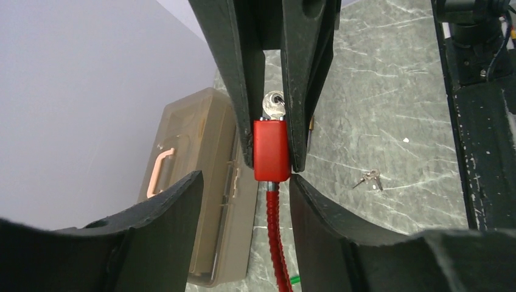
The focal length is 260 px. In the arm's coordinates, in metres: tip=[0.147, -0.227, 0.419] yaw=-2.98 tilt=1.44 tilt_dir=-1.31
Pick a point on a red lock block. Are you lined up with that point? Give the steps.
Red lock block: pixel (271, 149)
Where the gripper would land, going straight down: (406, 256)
Offset right in the image ≈ 0.026 m, after correcting for the viewing angle (in raw pixels, the point is left of the landing spot)
Offset up in the image ≈ 0.005 m
Image right, in the arm's axes = (cos(yaw), sin(yaw)) = (cos(-2.98), sin(-2.98)) = (-0.987, -0.161)
Image up, in the arm's axes = (-sin(yaw), cos(yaw)) = (0.161, -0.987)
Move = offset right × image right + offset up × image up = 0.026 × (-0.987, -0.161) + 0.005 × (0.161, -0.987) = (-0.025, -0.009) m
Target = tip + move = (0.147, -0.227) + (-0.025, -0.009) = (0.122, -0.236) m
Length of the move = √((-0.025)² + (-0.009)²) = 0.027 m
Lined up (within 0.02 m)? 0.027 ≥ 0.02, so no
